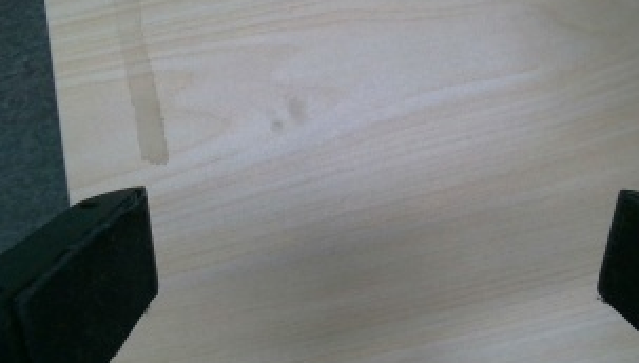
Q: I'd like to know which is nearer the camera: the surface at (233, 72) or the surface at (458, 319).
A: The surface at (233, 72) and the surface at (458, 319) differ in depth, and the closer of them is the surface at (458, 319).
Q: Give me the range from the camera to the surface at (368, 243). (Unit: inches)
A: From the lens, the surface at (368, 243) is about 6.0 inches away.
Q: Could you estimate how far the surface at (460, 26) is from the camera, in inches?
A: The image puts the surface at (460, 26) at a depth of 6.6 inches.
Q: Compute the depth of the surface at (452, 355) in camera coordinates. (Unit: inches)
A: The distance between the lens and the surface at (452, 355) is 5.6 inches.
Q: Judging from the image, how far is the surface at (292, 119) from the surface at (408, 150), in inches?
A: Measured in 3D, the distance from the surface at (292, 119) to the surface at (408, 150) is 1.7 inches.
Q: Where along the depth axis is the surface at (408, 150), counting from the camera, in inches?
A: The surface at (408, 150) is at a depth of 6.3 inches.
